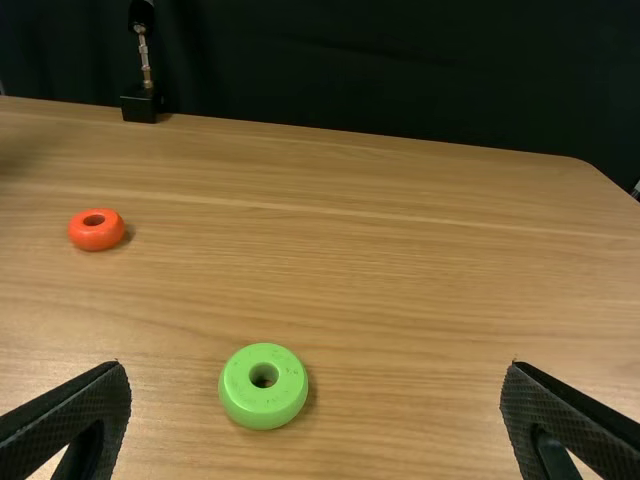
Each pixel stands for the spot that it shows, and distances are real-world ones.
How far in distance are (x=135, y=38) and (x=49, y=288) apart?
427 millimetres

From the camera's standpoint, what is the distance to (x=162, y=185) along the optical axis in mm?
421

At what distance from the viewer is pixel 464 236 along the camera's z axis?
0.409 m

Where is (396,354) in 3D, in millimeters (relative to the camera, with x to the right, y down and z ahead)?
(59, 81, 278)

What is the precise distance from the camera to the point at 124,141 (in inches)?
19.47

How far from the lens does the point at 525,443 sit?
84 mm

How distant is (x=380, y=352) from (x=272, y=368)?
0.083 metres

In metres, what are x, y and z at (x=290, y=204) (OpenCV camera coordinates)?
(-0.025, -0.040, 0.420)

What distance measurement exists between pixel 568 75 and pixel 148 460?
70.3cm

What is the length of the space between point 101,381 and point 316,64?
0.582m

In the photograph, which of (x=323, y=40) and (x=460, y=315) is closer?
(x=460, y=315)

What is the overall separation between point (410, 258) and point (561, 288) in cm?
14.2

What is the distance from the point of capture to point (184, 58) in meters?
0.575

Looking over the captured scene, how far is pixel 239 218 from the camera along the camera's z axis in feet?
1.275

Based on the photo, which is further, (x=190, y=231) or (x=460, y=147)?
(x=460, y=147)

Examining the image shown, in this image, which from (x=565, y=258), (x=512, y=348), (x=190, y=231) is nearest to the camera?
(x=512, y=348)

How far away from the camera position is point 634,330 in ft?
1.062

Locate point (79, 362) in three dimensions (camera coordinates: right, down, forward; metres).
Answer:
(-0.149, 0.077, 0.245)

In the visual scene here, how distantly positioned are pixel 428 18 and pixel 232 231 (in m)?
0.428

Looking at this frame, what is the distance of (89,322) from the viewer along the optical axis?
10.61 inches

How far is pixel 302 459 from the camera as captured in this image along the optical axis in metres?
0.213

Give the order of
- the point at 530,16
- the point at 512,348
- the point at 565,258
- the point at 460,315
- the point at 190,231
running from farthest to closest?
the point at 530,16 → the point at 565,258 → the point at 190,231 → the point at 460,315 → the point at 512,348

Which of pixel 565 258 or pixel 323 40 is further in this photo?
pixel 323 40
